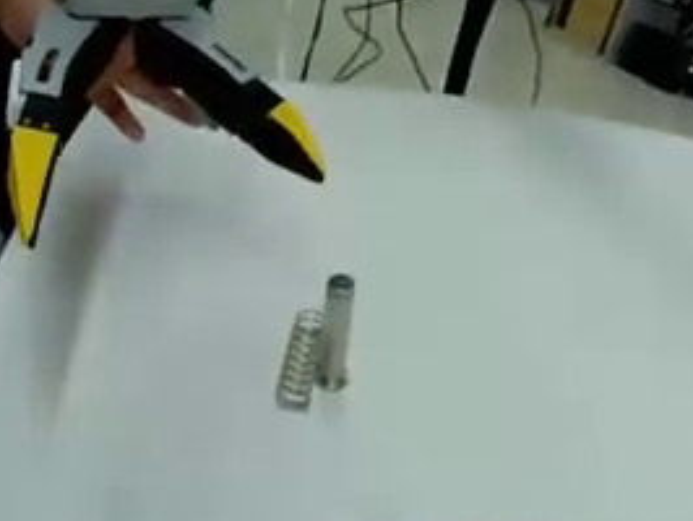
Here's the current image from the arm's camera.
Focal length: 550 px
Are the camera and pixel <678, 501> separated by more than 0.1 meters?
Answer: Yes
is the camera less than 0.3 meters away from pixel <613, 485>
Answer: Yes
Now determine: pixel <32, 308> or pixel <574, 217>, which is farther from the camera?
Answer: Pixel <574, 217>
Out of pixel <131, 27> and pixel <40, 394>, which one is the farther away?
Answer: Pixel <131, 27>
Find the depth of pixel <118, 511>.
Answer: 0.186 meters
